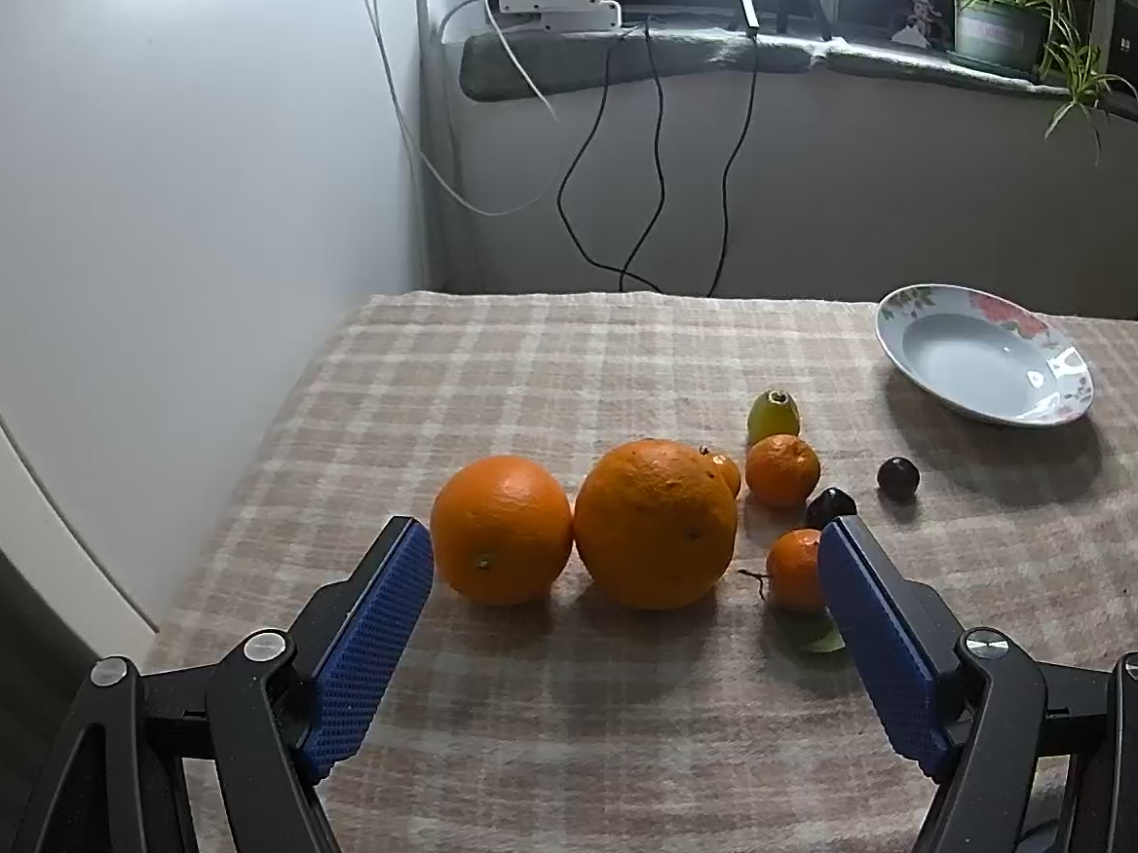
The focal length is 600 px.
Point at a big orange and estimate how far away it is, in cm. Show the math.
Location: (656, 505)
Opposite edges: (655, 439), (655, 609)
Size in pixels = 609 - 439 = 170 px
True size ≈ 7.2 cm
Distance = focal length * true size / size in pixels = 600 * 7.2 / 170 = 25.4 cm
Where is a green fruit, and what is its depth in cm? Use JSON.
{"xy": [775, 413], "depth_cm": 33.4}
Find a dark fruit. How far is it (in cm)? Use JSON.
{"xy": [899, 474], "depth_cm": 30.5}
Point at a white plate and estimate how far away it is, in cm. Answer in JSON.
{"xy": [986, 355], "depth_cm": 41.1}
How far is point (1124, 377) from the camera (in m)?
0.397
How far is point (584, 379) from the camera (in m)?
0.402
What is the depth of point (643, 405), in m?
0.381
